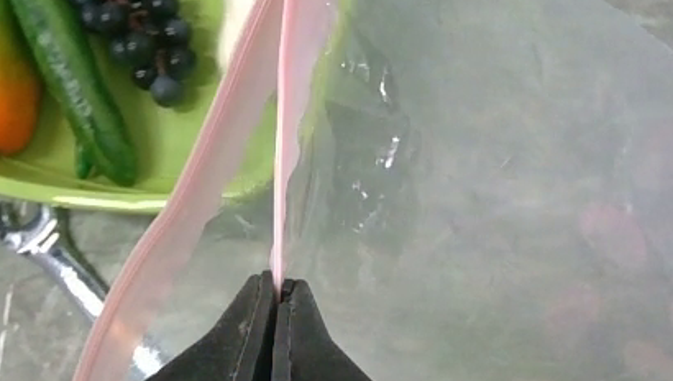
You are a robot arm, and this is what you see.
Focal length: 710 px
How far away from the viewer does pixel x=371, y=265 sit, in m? 0.354
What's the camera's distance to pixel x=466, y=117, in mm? 361
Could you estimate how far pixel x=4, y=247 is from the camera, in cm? 42.1
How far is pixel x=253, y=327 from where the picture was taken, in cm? 10.9
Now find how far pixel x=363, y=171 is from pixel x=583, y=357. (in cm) 13.4
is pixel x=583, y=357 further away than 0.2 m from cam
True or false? True
